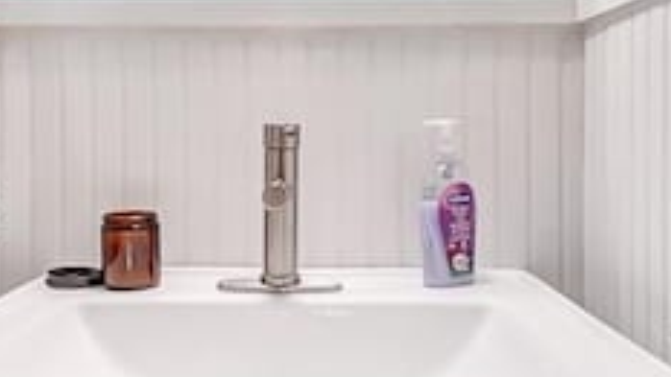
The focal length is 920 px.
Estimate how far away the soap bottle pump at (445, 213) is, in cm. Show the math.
Edges: (448, 118), (448, 286)
Real span: about 19.6 cm
Span in pixels = 286 - 118 = 168 px
Depth = focal length * real span / span in pixels = 920 * 19.6 / 168 = 107.3 cm
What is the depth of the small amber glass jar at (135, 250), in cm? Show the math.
Edges: (131, 209), (131, 290)
Real span: about 9.4 cm
Span in pixels = 290 - 209 = 81 px
Depth = focal length * real span / span in pixels = 920 * 9.4 / 81 = 106.8 cm
